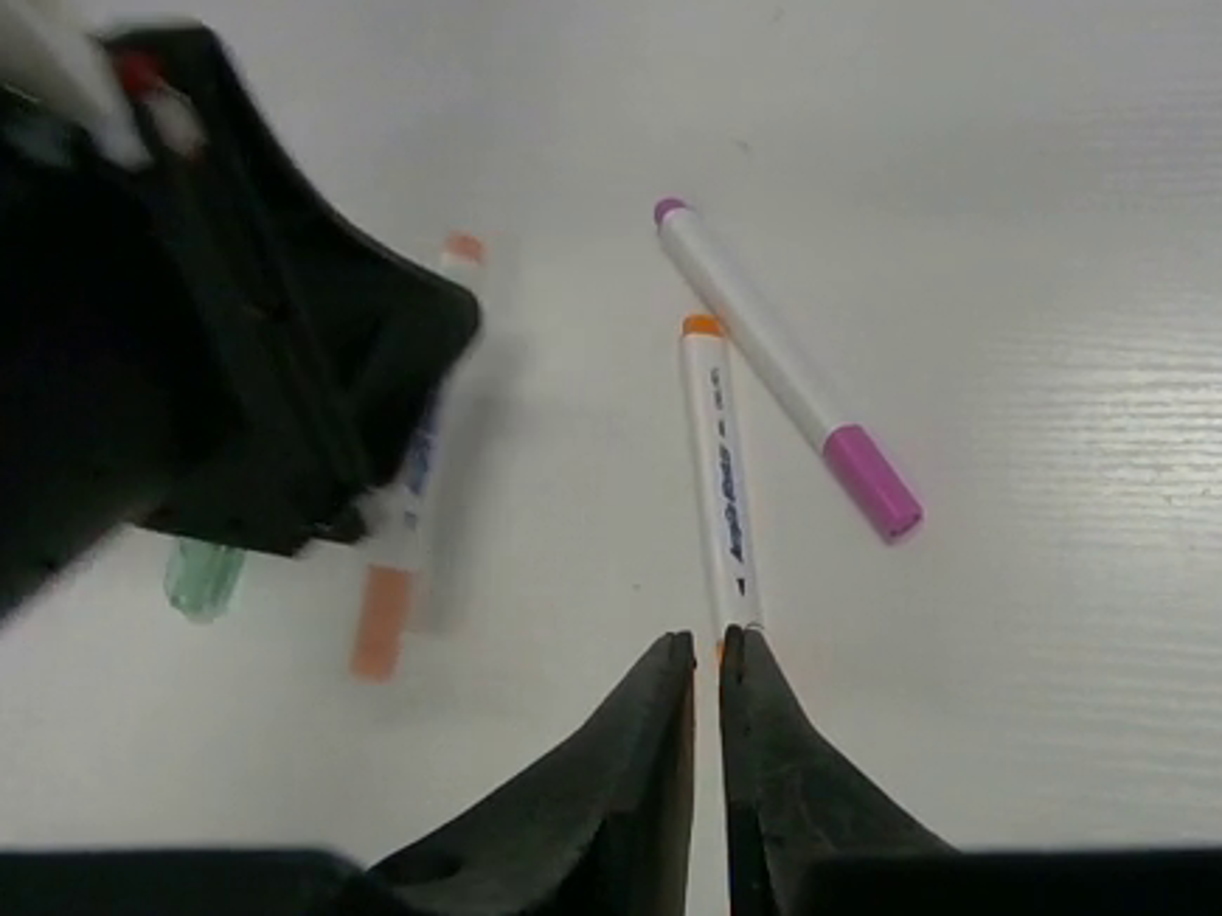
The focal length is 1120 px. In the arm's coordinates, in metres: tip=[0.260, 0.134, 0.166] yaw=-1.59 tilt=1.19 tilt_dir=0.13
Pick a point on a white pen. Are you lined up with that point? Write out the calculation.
White pen: at (726, 532)
Where the gripper would land if lowered straight down: (923, 741)
Offset right in the picture ~ -0.050 m
Offset up in the picture ~ 0.058 m
Picture right, in the arm's axes = (cos(yaw), sin(yaw)) = (cos(-1.59), sin(-1.59)) = (-0.019, -1.000)
Picture up, in the arm's axes = (-sin(yaw), cos(yaw)) = (1.000, -0.019)
Move = offset right * picture right + offset up * picture up = -0.050 * (-0.019, -1.000) + 0.058 * (1.000, -0.019) = (0.059, 0.049) m
Goal = tip + move = (0.260, 0.134) + (0.059, 0.049) = (0.319, 0.183) m
Length of the move = sqrt(0.059**2 + 0.049**2) = 0.077 m
Lined up (within 0.02 m)? 0.077 >= 0.02, so no
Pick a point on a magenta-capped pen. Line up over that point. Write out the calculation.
Magenta-capped pen: at (714, 273)
Where the gripper would land if lowered straight down: (923, 741)
Offset right in the picture ~ -0.050 m
Offset up in the picture ~ 0.132 m
Picture right, in the arm's axes = (cos(yaw), sin(yaw)) = (cos(-1.59), sin(-1.59)) = (-0.019, -1.000)
Picture up, in the arm's axes = (-sin(yaw), cos(yaw)) = (1.000, -0.019)
Move = offset right * picture right + offset up * picture up = -0.050 * (-0.019, -1.000) + 0.132 * (1.000, -0.019) = (0.133, 0.047) m
Goal = tip + move = (0.260, 0.134) + (0.133, 0.047) = (0.393, 0.181) m
Length of the move = sqrt(0.133**2 + 0.047**2) = 0.141 m
Lined up before the move (within 0.02 m)? 0.141 >= 0.02, so no
